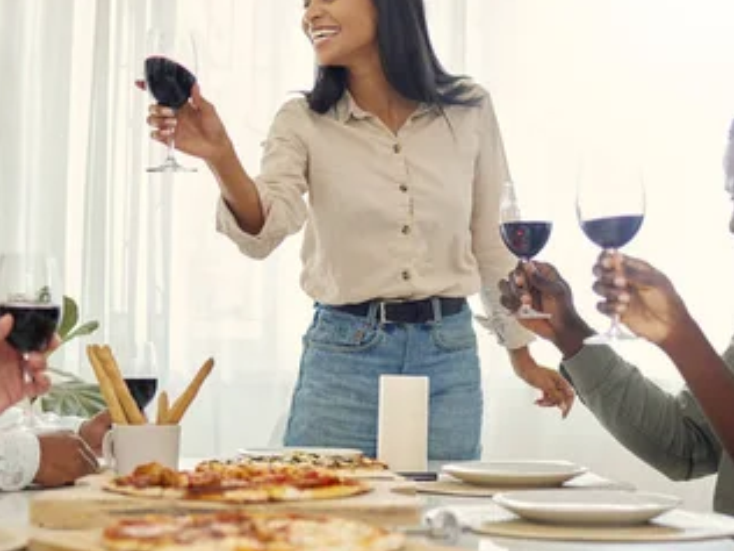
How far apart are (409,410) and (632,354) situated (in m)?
2.76

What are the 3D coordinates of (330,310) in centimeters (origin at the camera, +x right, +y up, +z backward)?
(-7, -7, -294)

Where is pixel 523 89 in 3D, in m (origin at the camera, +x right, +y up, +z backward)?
(0.50, 0.59, -4.86)

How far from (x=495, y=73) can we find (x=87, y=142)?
134cm

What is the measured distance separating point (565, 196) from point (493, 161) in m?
1.73

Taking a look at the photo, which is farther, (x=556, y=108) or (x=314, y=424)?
(x=556, y=108)

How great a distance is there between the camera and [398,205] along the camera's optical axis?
301cm

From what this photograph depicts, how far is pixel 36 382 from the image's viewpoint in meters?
1.58

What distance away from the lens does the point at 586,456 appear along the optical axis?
4.87 metres

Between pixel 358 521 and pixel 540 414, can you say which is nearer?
pixel 358 521

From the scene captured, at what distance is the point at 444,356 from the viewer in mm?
2896

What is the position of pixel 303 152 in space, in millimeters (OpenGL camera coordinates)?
(-126, 243, -3022)

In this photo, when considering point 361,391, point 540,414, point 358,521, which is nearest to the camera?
point 358,521

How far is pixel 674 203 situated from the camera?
16.0ft

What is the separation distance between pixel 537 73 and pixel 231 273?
1.16 m

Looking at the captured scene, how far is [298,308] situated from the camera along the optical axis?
4866 millimetres

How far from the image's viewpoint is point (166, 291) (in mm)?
4852

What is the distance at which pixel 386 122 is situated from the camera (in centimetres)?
310

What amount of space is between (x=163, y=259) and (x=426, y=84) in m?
1.98

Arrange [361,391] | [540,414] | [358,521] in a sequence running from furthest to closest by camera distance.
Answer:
[540,414]
[361,391]
[358,521]

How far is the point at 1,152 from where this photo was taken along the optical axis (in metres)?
4.93

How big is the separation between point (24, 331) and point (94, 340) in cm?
331
